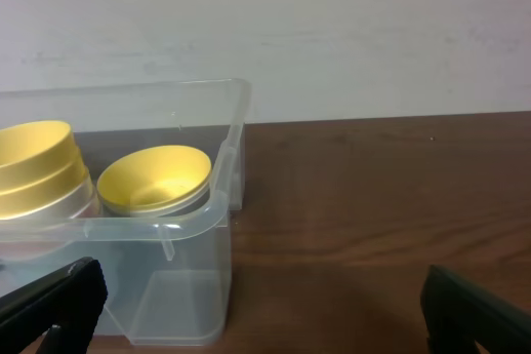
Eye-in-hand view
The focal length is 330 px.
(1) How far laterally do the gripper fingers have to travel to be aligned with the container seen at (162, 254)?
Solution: About 5.6 cm left.
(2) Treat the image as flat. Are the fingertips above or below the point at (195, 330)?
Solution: The fingertips appear above the point at (195, 330) in the image.
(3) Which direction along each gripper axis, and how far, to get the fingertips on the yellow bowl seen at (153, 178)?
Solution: Move the gripper 12.8 cm left, 10.5 cm down and 28.4 cm forward.
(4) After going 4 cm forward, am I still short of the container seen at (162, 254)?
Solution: Yes.
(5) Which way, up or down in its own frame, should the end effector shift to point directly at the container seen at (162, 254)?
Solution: To aim directly at the container seen at (162, 254), the end effector must shift, in its own frame, down.
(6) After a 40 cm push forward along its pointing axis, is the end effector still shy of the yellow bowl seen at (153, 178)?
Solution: No.
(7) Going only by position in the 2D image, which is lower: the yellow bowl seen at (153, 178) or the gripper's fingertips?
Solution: The gripper's fingertips are lower in the 2D image.
